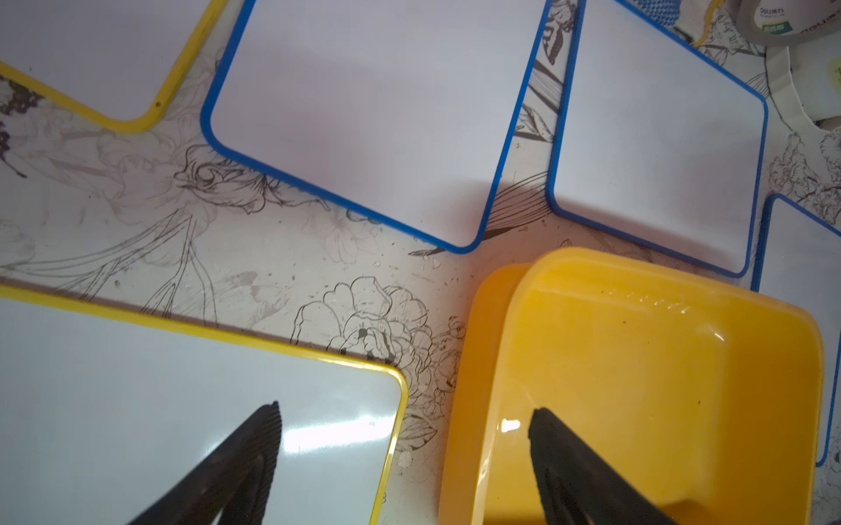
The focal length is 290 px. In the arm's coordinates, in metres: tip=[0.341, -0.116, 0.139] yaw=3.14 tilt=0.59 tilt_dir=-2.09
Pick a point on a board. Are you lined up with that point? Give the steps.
Board: pixel (127, 392)
Where the gripper would land: (352, 338)
Offset right in the picture ≈ -0.133 m
Offset up in the picture ≈ -0.022 m
Picture right, in the arm's axes = (cos(yaw), sin(yaw)) = (cos(3.14), sin(3.14)) = (-1.000, 0.002)
Picture up, in the arm's axes = (-sin(yaw), cos(yaw)) = (-0.002, -1.000)
Move = offset right × picture right + offset up × picture up = -0.133 × (-1.000, 0.002) + (-0.022) × (-0.002, -1.000) = (0.133, 0.022) m
Target = tip + move = (0.341, -0.116) + (0.133, 0.022) = (0.474, -0.094) m
Distance to move = √(0.133² + 0.022²) = 0.135 m
Lined up (within 0.02 m)? 0.135 ≥ 0.02, so no
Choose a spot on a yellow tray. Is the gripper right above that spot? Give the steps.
Yellow tray: pixel (676, 365)
Where the gripper would land: (352, 338)
Offset right in the picture ≈ 0.338 m
Offset up in the picture ≈ -0.051 m
Picture right, in the arm's axes = (cos(yaw), sin(yaw)) = (cos(3.14), sin(3.14)) = (-1.000, 0.002)
Picture up, in the arm's axes = (-sin(yaw), cos(yaw)) = (-0.002, -1.000)
Move = offset right × picture right + offset up × picture up = 0.338 × (-1.000, 0.002) + (-0.051) × (-0.002, -1.000) = (-0.338, 0.052) m
Target = tip + move = (0.341, -0.116) + (-0.338, 0.052) = (0.003, -0.064) m
Distance to move = √((-0.338)² + 0.052²) = 0.342 m
Lined up (within 0.02 m)? 0.342 ≥ 0.02, so no
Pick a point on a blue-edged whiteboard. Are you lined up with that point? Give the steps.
Blue-edged whiteboard: pixel (366, 97)
Where the gripper would land: (352, 338)
Offset right in the picture ≈ 0.009 m
Offset up in the picture ≈ 0.164 m
Picture right, in the arm's axes = (cos(yaw), sin(yaw)) = (cos(3.14), sin(3.14)) = (-1.000, 0.002)
Picture up, in the arm's axes = (-sin(yaw), cos(yaw)) = (-0.002, -1.000)
Move = offset right × picture right + offset up × picture up = 0.009 × (-1.000, 0.002) + 0.164 × (-0.002, -1.000) = (-0.009, -0.164) m
Target = tip + move = (0.341, -0.116) + (-0.009, -0.164) = (0.332, -0.280) m
Distance to move = √((-0.009)² + (-0.164)²) = 0.164 m
Lined up (within 0.02 m)? 0.164 ≥ 0.02, so no
